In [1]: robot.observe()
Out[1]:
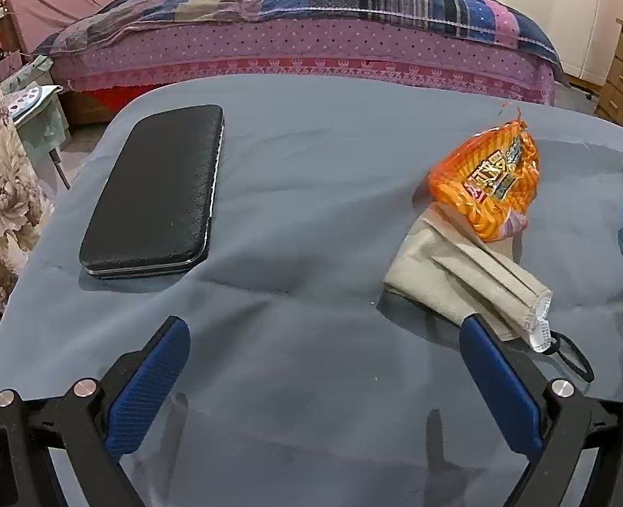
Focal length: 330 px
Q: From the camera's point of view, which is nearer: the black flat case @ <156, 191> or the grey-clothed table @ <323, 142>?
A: the black flat case
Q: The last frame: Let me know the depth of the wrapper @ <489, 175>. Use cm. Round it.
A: 20 centimeters
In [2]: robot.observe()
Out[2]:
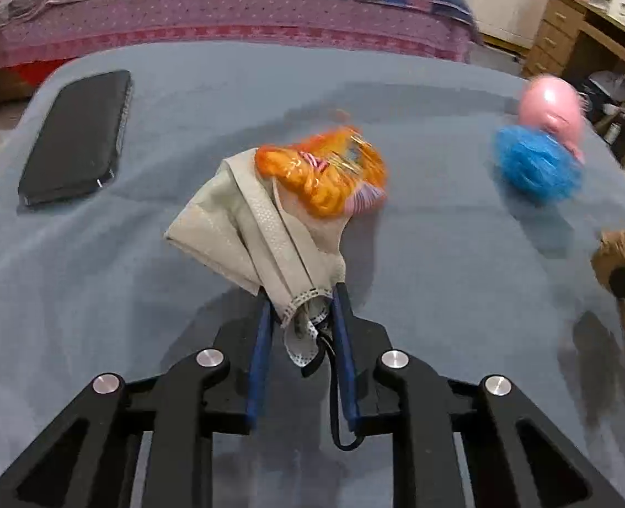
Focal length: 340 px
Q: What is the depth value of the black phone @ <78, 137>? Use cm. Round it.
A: 20 centimeters
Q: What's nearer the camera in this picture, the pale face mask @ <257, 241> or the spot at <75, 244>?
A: the pale face mask @ <257, 241>
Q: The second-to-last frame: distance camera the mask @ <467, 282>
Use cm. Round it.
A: 14 centimeters
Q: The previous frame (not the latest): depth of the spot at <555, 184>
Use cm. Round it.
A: 20 centimeters
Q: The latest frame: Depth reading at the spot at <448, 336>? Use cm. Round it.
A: 17 centimeters
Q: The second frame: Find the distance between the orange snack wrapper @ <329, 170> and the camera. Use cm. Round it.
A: 14 centimeters
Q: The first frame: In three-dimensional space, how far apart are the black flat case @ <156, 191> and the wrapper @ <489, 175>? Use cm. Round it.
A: 22 centimeters
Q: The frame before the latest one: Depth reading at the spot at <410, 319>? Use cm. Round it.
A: 15 centimeters
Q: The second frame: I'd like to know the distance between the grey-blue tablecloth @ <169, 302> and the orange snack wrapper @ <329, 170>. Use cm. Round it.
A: 10 centimeters
